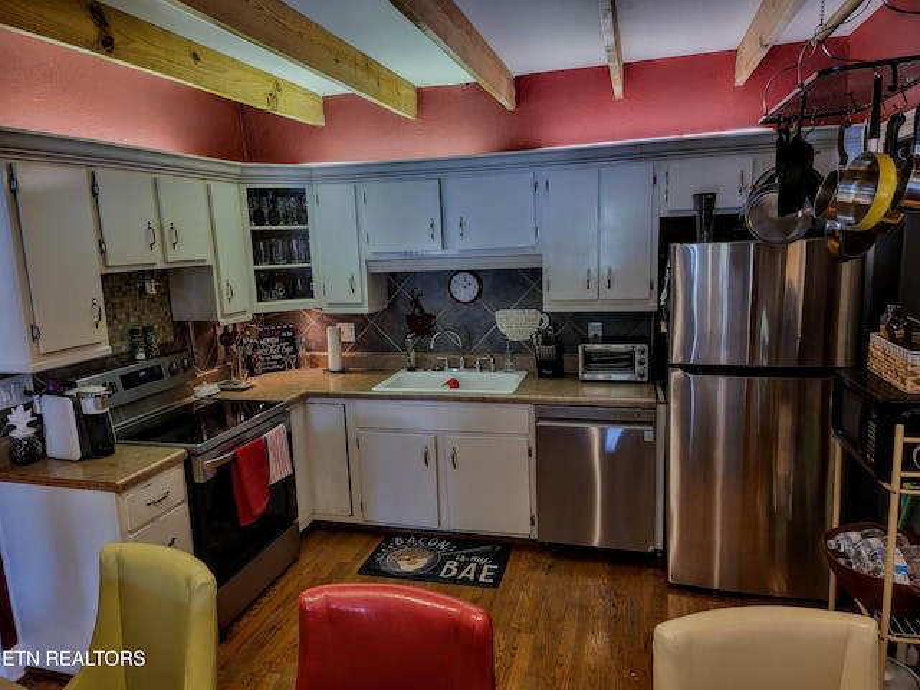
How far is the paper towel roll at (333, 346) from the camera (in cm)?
374.2
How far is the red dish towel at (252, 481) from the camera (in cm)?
273.6
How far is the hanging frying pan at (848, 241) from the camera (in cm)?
204.1
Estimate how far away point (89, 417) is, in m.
2.37
